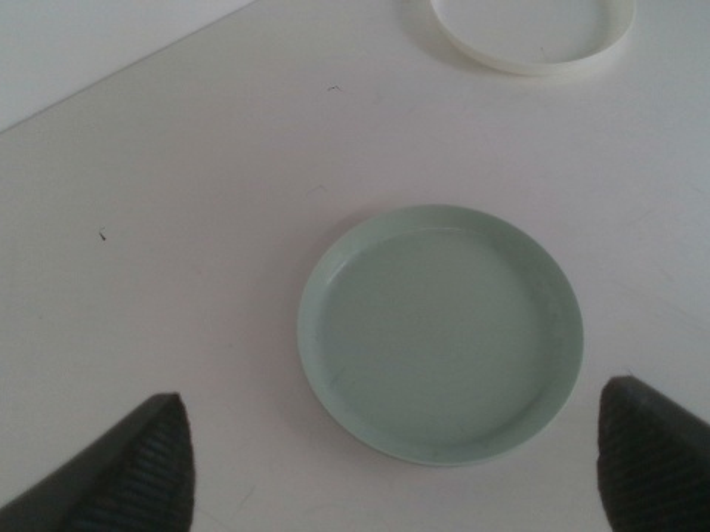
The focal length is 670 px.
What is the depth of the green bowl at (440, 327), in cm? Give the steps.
Actual span: about 19.4 cm
Edge pixels: (298, 335), (582, 335)
Apparent span = 582 - 298 = 284 px
Depth = focal length * actual span / apparent span = 670 * 19.4 / 284 = 45.8 cm
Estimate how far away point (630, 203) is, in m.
0.533
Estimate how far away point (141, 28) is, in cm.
57.9
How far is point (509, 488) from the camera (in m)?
0.413
